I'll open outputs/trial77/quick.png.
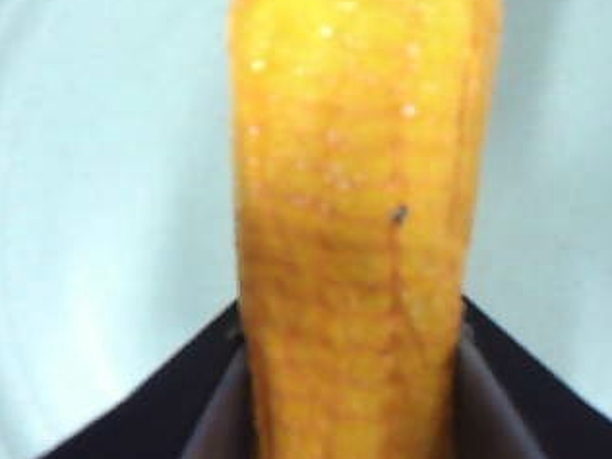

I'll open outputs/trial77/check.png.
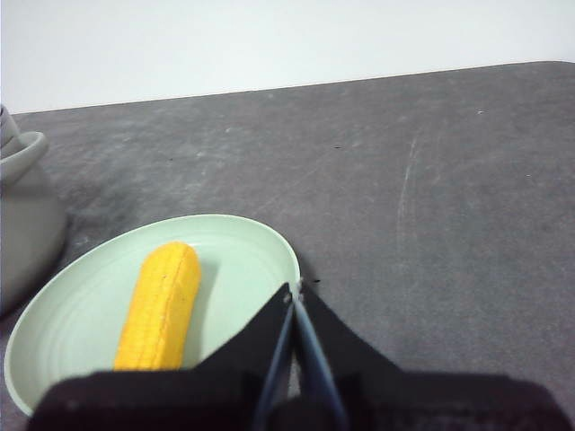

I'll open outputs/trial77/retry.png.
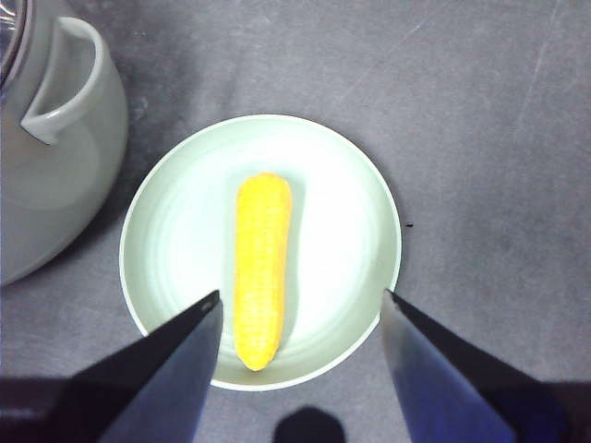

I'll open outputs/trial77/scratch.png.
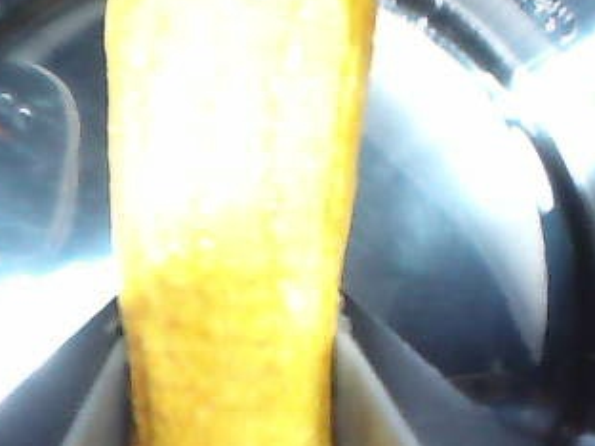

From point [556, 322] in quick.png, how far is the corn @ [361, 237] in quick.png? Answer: Approximately 0.075 m
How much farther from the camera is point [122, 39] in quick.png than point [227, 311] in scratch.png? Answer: 0.054 m
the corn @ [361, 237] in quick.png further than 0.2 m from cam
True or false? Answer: False
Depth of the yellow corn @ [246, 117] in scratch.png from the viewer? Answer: Approximately 0.106 m
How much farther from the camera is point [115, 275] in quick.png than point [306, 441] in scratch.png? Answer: 0.053 m
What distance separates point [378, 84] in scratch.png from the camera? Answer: Approximately 0.170 m
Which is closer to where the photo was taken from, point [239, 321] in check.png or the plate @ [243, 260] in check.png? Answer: Point [239, 321] in check.png
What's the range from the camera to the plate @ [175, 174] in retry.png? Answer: Approximately 0.320 m
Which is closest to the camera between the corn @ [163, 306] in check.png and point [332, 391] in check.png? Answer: Point [332, 391] in check.png
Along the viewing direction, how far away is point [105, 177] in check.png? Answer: Approximately 0.525 m
